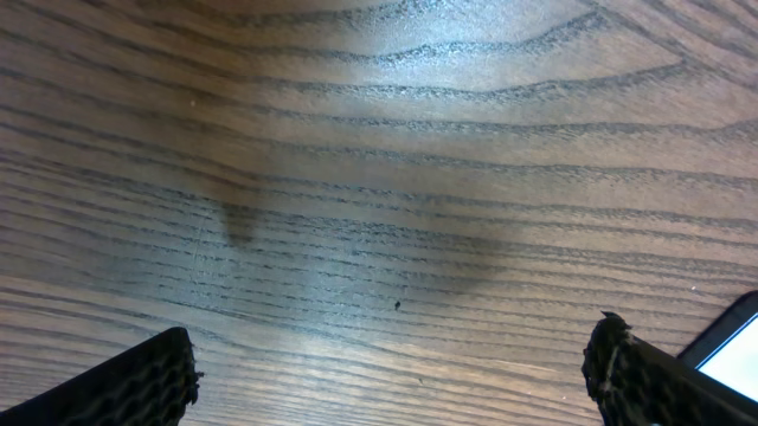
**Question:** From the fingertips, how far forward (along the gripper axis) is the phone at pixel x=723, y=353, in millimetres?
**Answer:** 48 mm

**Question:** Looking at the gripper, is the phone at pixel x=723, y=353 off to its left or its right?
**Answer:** Right

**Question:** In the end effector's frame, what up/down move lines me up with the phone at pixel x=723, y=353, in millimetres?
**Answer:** Down by 51 mm

